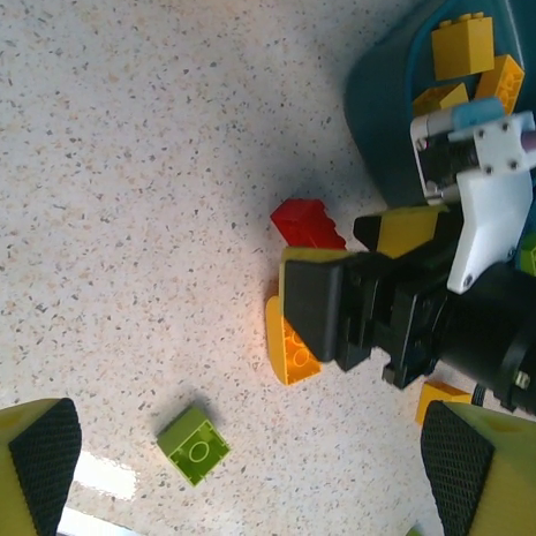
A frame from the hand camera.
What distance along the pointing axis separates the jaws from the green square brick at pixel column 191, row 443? 12.1 centimeters more.
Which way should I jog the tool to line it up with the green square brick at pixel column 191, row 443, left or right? Confirmed: left.
